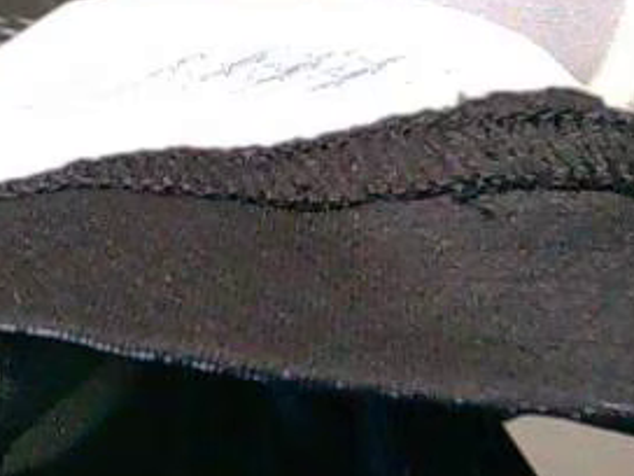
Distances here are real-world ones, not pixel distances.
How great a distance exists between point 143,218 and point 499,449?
0.03m

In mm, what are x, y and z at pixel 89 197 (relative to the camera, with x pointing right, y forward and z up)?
(-18, 74, 3)

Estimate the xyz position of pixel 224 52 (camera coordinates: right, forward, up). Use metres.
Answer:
(-0.010, 0.097, 0.019)

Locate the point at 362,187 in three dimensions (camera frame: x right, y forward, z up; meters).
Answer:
(0.004, 0.078, 0.004)

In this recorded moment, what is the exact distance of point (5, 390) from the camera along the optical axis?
0.214 feet

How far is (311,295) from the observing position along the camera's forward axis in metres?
0.07

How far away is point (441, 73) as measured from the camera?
0.09 metres

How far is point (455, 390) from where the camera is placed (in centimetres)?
6.1

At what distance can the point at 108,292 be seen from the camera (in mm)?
65

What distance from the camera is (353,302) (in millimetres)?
67

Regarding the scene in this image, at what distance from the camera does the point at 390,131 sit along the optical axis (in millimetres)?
82

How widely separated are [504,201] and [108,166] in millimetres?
32

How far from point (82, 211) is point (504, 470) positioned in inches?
1.46

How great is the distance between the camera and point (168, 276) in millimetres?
67

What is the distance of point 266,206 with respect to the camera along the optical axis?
77mm

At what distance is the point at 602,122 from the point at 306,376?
0.123 ft
